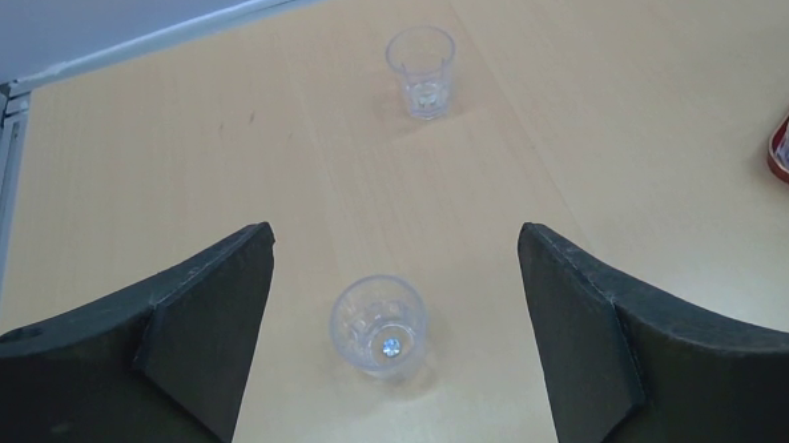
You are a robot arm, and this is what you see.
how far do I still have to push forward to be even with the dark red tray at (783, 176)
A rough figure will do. 7 inches ahead.
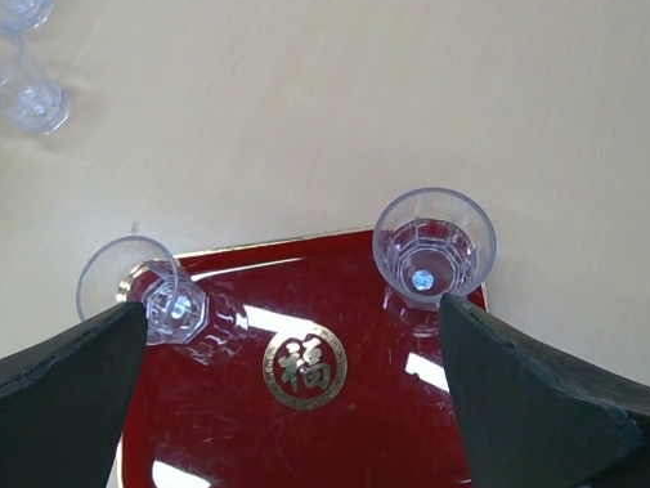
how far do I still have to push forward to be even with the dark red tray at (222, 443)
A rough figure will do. 1 inch ahead.
